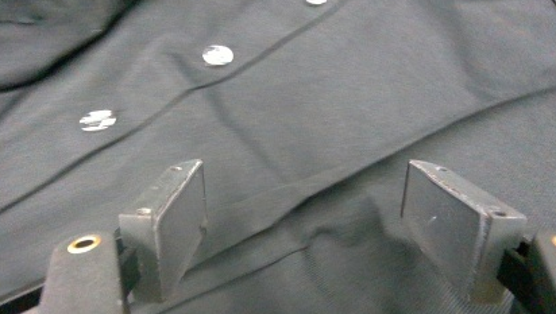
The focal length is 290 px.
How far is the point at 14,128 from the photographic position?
0.151 metres

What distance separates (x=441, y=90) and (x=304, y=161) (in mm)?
81

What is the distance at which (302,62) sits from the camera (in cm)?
16.0

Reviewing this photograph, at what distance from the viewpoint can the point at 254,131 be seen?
13.1cm

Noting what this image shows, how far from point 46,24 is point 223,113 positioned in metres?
0.133

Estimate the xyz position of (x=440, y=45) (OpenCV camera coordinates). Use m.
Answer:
(0.091, -0.063, 0.163)

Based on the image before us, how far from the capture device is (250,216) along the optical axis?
0.331 feet

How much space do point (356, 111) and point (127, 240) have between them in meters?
0.107

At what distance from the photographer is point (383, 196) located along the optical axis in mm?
106

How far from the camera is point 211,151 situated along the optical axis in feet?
0.413

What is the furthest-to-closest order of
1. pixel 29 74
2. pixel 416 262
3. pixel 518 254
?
pixel 29 74 > pixel 416 262 > pixel 518 254

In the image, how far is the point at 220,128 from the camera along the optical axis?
0.134 metres

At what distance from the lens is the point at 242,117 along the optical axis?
0.137 meters

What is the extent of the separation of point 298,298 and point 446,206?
50mm

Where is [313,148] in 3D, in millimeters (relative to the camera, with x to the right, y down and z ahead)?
(15, -3, 121)

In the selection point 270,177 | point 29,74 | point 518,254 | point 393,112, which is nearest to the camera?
point 518,254

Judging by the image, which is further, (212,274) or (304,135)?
(304,135)

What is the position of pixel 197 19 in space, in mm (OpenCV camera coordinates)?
(-50, -85, 181)

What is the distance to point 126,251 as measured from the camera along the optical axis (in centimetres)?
6.3

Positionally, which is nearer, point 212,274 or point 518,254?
point 518,254

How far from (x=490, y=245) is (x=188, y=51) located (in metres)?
0.168

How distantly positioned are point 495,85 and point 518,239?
105 mm

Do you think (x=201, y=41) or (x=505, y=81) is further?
(x=201, y=41)
